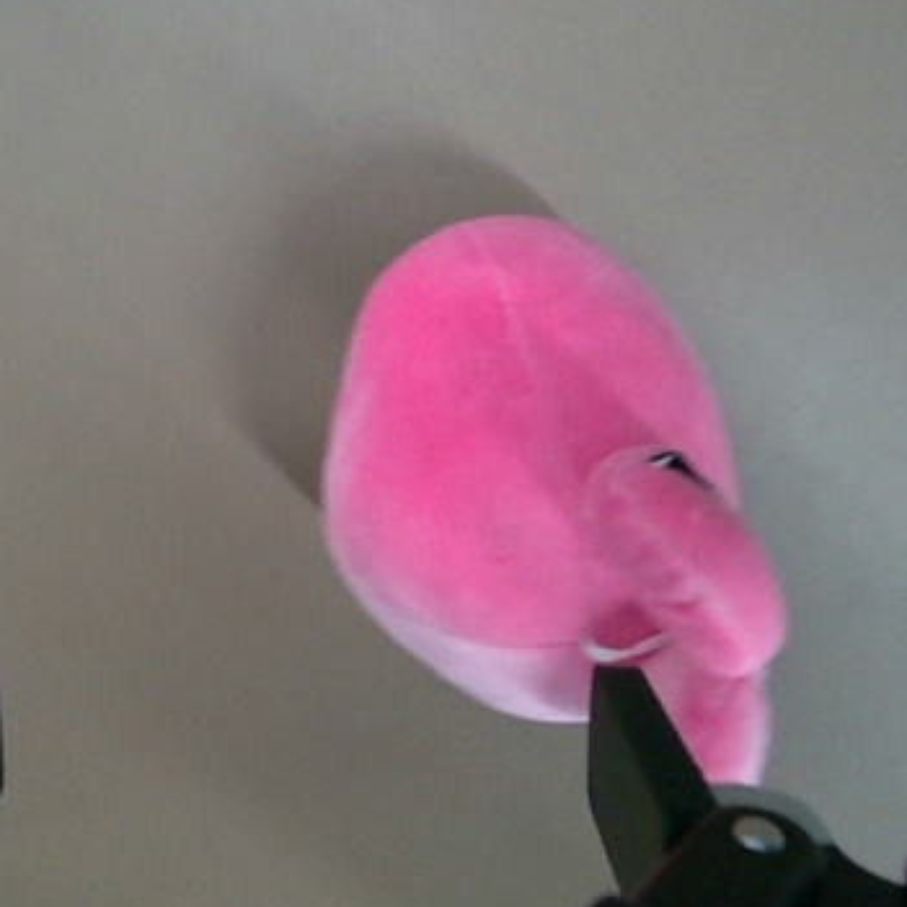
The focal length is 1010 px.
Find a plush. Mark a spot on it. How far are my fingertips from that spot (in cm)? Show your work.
Where the fingertips would meet: pixel (296, 728), depth ≈ 16.4 cm
Plush: pixel (533, 500), depth ≈ 28.1 cm
Forward = object depth - fingertip depth = 28.1 - 16.4 = 11.7 cm
Right of the fingertips ≈ 5.9 cm
Down from the fingertips ≈ -2.0 cm
Distance = √(forward² + right² + down²) = √(11.7² + 5.9² + (-2.0)²) = 13.3 cm
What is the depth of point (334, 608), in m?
0.447
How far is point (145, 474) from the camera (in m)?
0.434
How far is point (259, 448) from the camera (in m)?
0.428
